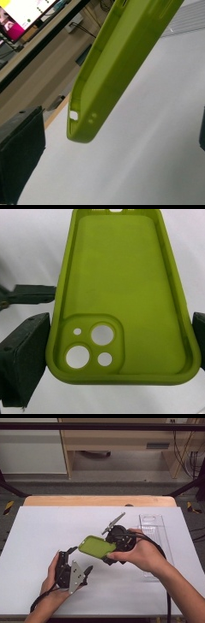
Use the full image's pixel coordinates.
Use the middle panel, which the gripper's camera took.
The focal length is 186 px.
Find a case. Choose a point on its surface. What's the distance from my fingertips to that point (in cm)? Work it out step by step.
Where the fingertips would meet: pixel (119, 322), depth ≈ 11.2 cm
Case: pixel (125, 286), depth ≈ 12.4 cm
Ahead = object depth − fingertip depth = 12.4 − 11.2 = 1.2 cm
Right of the fingertips ≈ 0.5 cm
Down from the fingertips ≈ -2.3 cm
Straight-line distance = √(ahead² + right² + down²) = √(1.2² + 0.5² + (-2.3)²) = 2.6 cm
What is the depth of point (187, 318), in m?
0.096
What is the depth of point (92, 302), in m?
0.110
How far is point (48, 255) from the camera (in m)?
0.262
